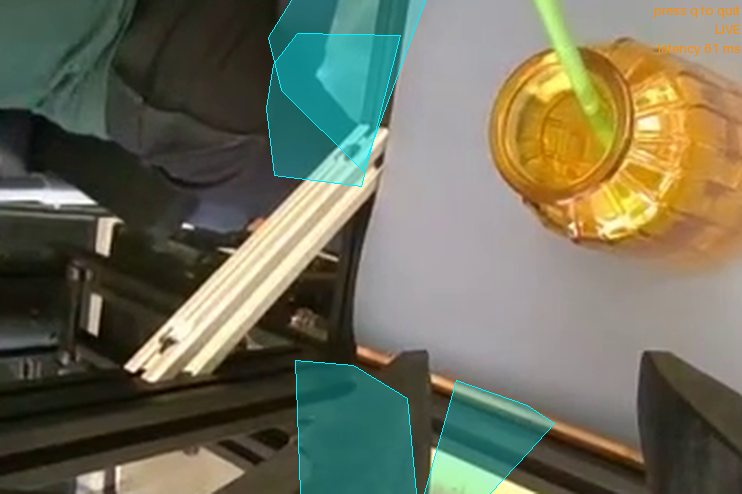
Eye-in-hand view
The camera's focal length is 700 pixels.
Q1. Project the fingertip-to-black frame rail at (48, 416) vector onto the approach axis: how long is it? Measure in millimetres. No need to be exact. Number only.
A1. 94

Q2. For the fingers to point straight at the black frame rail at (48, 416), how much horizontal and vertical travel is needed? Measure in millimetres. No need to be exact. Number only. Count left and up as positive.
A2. [145, -67]

